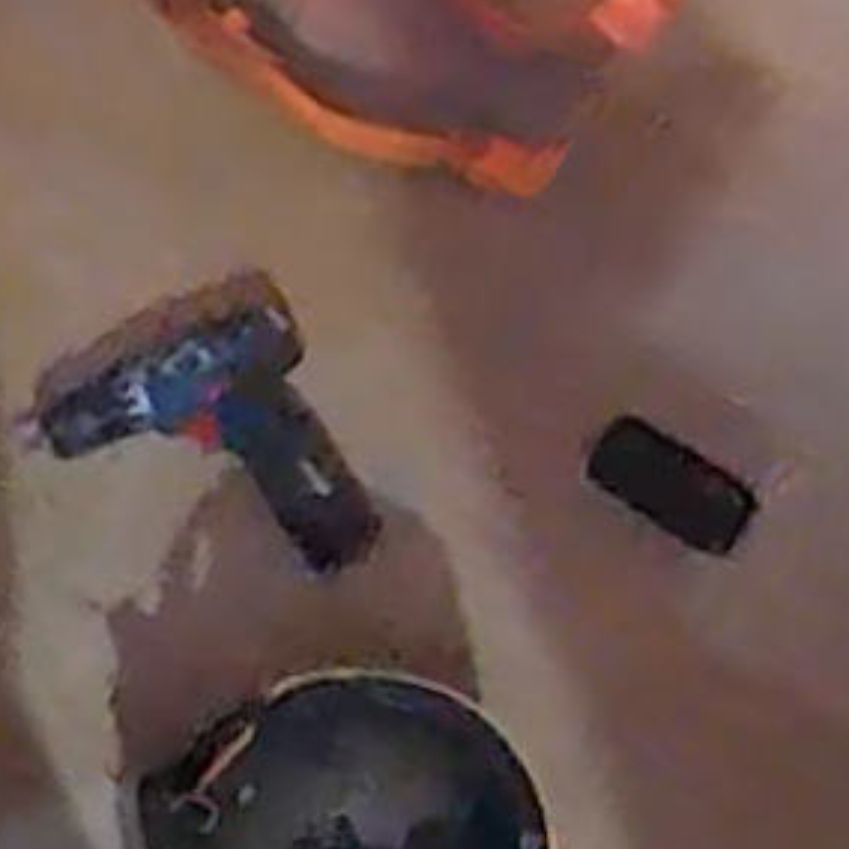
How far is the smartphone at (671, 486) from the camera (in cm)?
120.5
